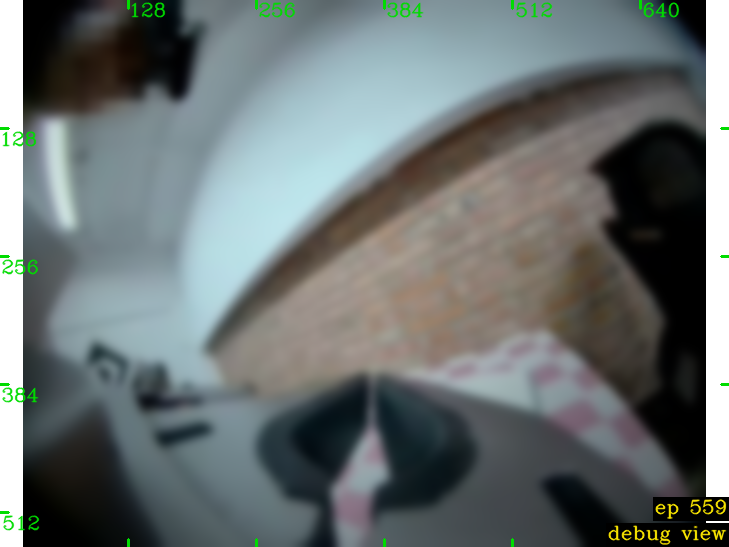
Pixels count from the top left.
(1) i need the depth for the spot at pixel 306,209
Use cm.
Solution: 61 cm
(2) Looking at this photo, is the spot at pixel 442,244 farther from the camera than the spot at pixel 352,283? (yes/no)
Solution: No
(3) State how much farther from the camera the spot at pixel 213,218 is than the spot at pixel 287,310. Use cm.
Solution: 18 cm
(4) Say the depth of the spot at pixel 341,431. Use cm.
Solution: 7 cm
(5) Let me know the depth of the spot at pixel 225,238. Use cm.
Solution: 97 cm
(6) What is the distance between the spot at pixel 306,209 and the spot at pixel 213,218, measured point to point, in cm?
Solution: 103 cm
